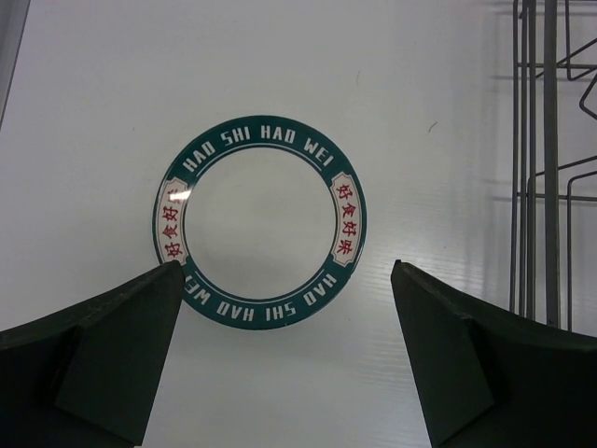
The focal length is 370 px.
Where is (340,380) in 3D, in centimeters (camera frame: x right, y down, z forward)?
(3.1, 12.7, 29.6)

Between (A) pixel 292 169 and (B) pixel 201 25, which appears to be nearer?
(A) pixel 292 169

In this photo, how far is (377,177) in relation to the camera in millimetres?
317

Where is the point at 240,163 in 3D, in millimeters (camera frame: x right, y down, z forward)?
(-55, -54, 324)

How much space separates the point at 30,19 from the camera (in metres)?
0.370

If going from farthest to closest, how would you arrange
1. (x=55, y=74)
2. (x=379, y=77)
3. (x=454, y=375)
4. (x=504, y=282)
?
1. (x=55, y=74)
2. (x=379, y=77)
3. (x=504, y=282)
4. (x=454, y=375)

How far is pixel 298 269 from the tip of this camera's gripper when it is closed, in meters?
0.160

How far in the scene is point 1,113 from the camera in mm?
356

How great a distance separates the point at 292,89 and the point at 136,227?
7.43 inches

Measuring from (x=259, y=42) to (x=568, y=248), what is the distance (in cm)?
32.5

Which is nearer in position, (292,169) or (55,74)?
(292,169)

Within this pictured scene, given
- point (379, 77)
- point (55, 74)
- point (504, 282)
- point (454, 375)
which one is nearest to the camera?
point (454, 375)

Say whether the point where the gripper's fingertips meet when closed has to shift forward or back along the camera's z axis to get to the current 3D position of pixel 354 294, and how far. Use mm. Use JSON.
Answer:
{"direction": "forward", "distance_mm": 155}

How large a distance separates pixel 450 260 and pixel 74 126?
1.202ft

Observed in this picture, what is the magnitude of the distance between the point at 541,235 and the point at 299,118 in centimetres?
22.7

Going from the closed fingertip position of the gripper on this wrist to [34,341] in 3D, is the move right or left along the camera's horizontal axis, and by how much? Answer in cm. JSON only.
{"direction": "left", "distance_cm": 4.4}

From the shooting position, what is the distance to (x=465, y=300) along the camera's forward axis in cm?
9.9

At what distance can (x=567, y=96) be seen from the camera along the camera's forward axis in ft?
1.028

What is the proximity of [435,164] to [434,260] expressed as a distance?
8.3 centimetres

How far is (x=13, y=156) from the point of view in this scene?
0.349m

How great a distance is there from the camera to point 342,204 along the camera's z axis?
12.21 inches

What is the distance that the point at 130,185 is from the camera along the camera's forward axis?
33.4 cm

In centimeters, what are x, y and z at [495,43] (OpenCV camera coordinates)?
(17.5, -16.3, 32.6)

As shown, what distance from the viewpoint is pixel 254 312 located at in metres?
0.301

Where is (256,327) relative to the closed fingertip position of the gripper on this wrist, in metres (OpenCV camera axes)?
(-0.030, 0.064, 0.146)

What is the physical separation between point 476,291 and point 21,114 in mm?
451

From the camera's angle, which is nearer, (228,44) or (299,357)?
(299,357)
